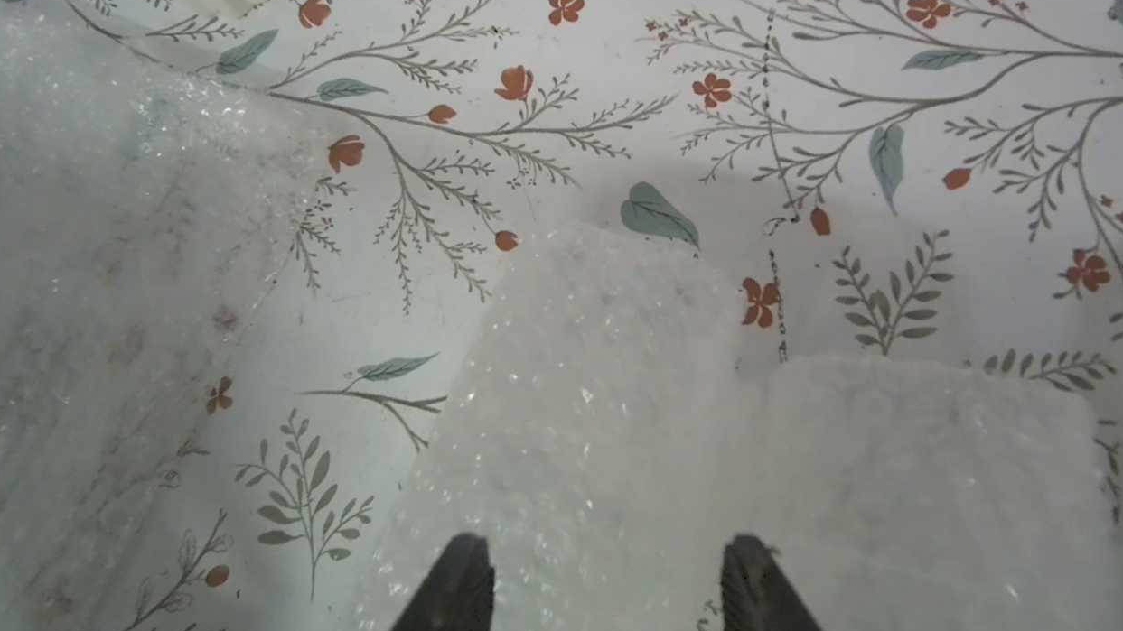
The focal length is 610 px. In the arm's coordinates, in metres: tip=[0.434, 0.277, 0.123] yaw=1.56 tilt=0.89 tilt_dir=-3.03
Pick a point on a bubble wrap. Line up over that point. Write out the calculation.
Bubble wrap: pixel (24, 207)
Where the gripper would land: (653, 548)
Offset right in the image ≈ -0.265 m
Offset up in the image ≈ 0.118 m
Image right, in the arm's axes = (cos(yaw), sin(yaw)) = (cos(1.56), sin(1.56)) = (0.011, 1.000)
Image up, in the arm's axes = (-sin(yaw), cos(yaw)) = (-1.000, 0.011)
Move = offset right × image right + offset up × image up = -0.265 × (0.011, 1.000) + 0.118 × (-1.000, 0.011) = (-0.121, -0.264) m
New position = tip + move = (0.434, 0.277) + (-0.121, -0.264) = (0.313, 0.013) m
Length of the move = √((-0.121)² + (-0.264)²) = 0.290 m
Lined up already (within 0.02 m)? 0.290 ≥ 0.02, so no
